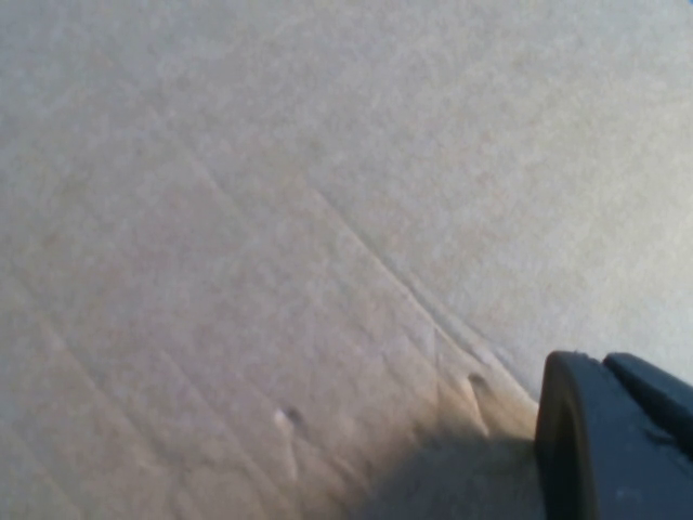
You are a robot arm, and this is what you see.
Can you tell how far point (x=192, y=150) is from the camera? Answer: About 14.4 cm.
What distance is point (x=334, y=208) from the camera at? Answer: About 14.3 cm.
Tell me how far into the scene point (x=342, y=269) sits, measured from the camera. Answer: About 13.8 cm.
distance camera point (x=125, y=320) Answer: About 13.1 cm.
Tell me whether point (x=339, y=77) is closer to the camera than point (x=627, y=373). Answer: Nope.
Compute the depth of point (x=120, y=233) in camera coordinates. Answer: About 13.6 cm.
how far apart point (x=120, y=233) and point (x=334, y=208) Answer: About 4.5 cm.
How far apart, point to point, are point (x=192, y=150) and point (x=339, y=77)? Answer: About 3.9 cm.
